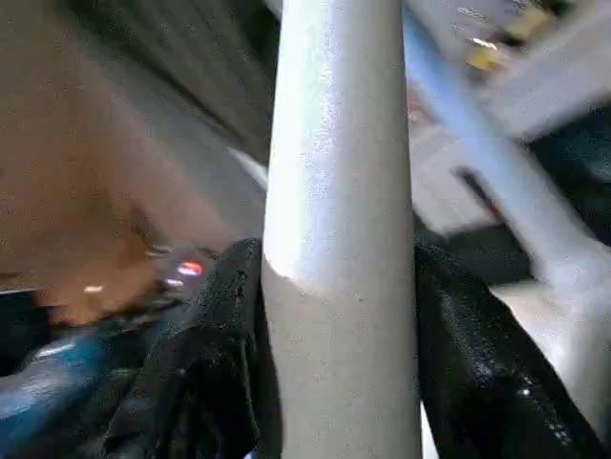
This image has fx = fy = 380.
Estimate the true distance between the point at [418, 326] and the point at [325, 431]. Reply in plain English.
The Euclidean distance from the point at [418, 326] to the point at [325, 431] measures 3.2 cm.

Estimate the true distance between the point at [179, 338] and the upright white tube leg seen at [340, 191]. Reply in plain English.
The Euclidean distance from the point at [179, 338] to the upright white tube leg seen at [340, 191] measures 4.9 cm.

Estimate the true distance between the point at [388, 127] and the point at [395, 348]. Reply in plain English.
The Euclidean distance from the point at [388, 127] to the point at [395, 348] measures 5.6 cm.

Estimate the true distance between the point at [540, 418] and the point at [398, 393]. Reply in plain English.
The Euclidean distance from the point at [540, 418] to the point at [398, 393] measures 3.0 cm.

